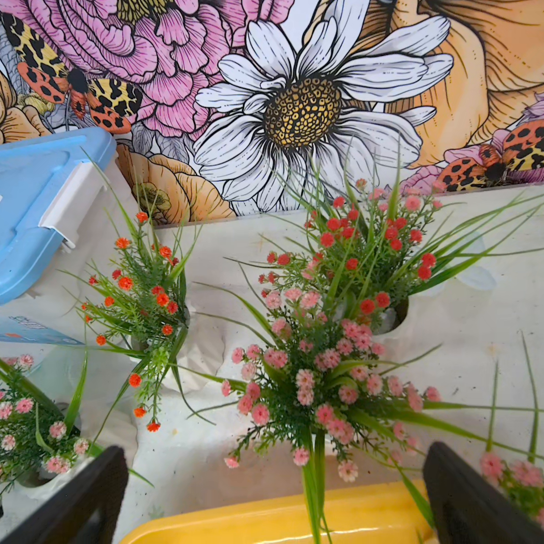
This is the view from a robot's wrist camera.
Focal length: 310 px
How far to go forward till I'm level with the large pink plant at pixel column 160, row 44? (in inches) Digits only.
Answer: 13.8
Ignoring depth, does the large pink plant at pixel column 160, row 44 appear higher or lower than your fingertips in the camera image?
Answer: higher
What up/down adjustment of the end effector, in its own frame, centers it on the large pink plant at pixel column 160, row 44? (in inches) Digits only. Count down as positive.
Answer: -6.3
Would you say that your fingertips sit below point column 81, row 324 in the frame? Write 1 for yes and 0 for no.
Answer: 1
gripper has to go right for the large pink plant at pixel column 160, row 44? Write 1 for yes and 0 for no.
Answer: 0
